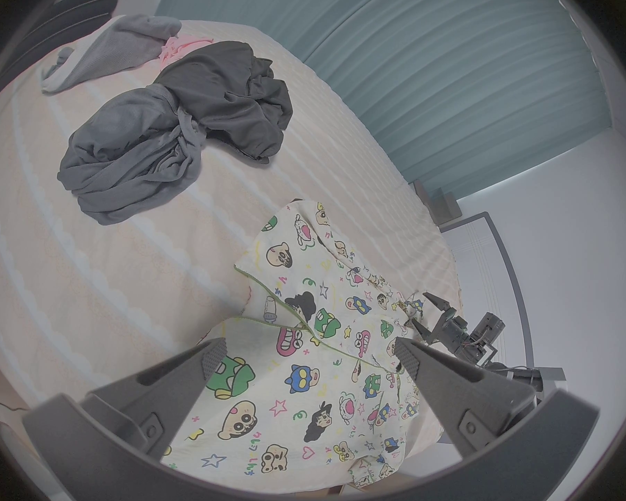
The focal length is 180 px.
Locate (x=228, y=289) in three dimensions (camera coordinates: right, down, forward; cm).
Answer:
(-9.9, 4.5, 19.6)

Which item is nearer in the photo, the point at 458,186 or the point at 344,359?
the point at 344,359

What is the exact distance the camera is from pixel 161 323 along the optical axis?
0.137 metres

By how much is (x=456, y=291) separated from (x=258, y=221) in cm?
93.5

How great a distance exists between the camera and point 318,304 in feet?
0.868

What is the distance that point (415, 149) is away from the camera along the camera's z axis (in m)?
1.225

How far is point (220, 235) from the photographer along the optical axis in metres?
0.210

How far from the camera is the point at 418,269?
63.8 centimetres

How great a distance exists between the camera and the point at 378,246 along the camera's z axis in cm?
48.2

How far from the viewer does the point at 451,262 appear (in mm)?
806

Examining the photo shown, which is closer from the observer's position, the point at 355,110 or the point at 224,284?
the point at 224,284

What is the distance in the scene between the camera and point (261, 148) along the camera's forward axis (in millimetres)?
251

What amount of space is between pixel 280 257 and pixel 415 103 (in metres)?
1.493

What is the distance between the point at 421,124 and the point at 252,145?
1.447m

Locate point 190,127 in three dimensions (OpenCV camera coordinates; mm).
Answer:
(-158, -161, 176)

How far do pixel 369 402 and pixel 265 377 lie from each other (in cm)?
23.9

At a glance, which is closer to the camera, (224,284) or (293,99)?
(224,284)

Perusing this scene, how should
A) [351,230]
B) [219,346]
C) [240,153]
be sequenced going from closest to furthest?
[219,346]
[240,153]
[351,230]

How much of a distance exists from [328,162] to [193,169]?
354mm

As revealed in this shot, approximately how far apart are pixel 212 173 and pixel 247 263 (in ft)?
0.464

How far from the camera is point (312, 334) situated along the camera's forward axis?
0.235m

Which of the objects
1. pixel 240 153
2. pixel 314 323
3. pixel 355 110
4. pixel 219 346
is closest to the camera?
pixel 219 346

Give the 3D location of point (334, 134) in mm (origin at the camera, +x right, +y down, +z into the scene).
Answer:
(75, -405, 561)
